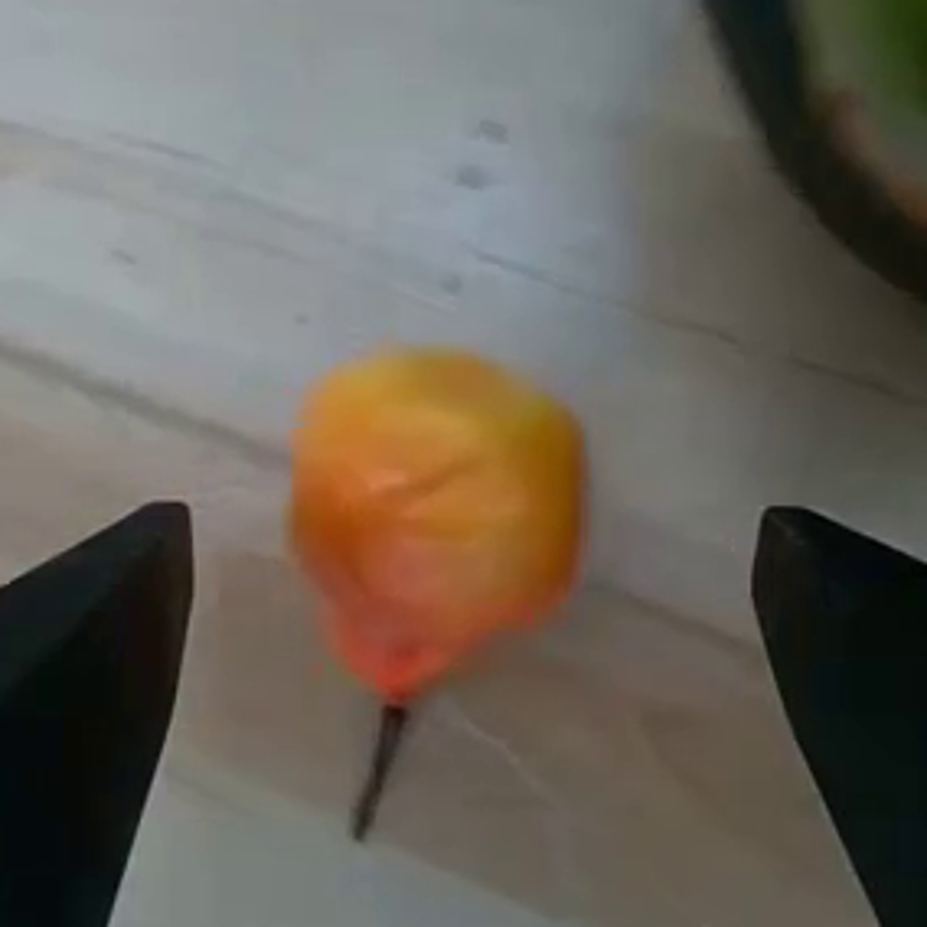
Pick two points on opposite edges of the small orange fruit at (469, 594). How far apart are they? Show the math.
Physical span ≈ 2.4 cm
Edges: (314, 594), (566, 594)
Apparent span = 566 - 314 = 252 px
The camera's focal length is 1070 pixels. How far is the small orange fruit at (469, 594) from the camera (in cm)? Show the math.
Distance = focal length * physical span / apparent span = 1070 * 2.4 / 252 = 10.2 cm
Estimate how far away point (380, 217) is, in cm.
12.8
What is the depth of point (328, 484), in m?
0.10
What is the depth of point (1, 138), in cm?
13.8
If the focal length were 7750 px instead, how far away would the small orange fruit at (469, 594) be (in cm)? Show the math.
Distance = focal length * physical span / apparent span = 7750 * 2.4 / 252 = 73.8 cm
